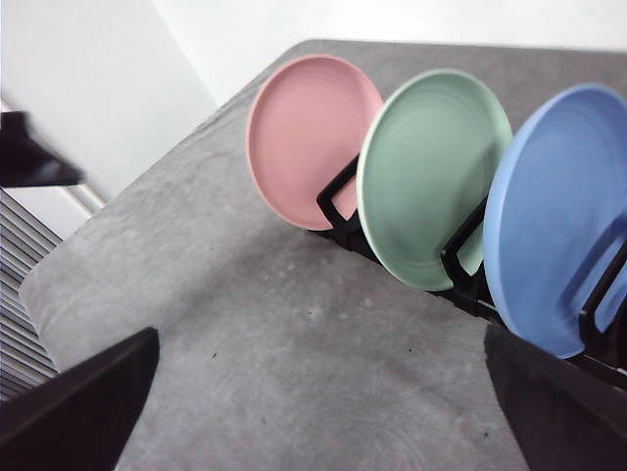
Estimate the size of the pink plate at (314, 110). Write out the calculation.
Physical size ~ 18.8 cm
Edges: (273, 209), (336, 58)
Apparent size = sqrt((336 - 273)**2 + (209 - 58)**2) = 164 px
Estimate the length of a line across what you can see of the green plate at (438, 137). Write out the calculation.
Physical size ~ 18.6 cm
Edges: (386, 267), (464, 74)
Apparent size = sqrt((464 - 386)**2 + (267 - 74)**2) = 208 px
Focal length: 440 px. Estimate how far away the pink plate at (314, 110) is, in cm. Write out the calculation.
Depth = focal length * physical size / apparent size = 440 * 18.8 / 164 = 50.4 cm
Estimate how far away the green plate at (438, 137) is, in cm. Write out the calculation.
Depth = focal length * physical size / apparent size = 440 * 18.6 / 208 = 39.3 cm
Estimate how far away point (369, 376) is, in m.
0.42
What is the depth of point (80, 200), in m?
1.48
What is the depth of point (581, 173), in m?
0.35
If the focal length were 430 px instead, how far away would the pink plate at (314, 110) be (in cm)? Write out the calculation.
Depth = focal length * physical size / apparent size = 430 * 18.8 / 164 = 49.3 cm
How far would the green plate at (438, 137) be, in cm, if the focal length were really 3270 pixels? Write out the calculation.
Depth = focal length * physical size / apparent size = 3270 * 18.6 / 208 = 292.4 cm
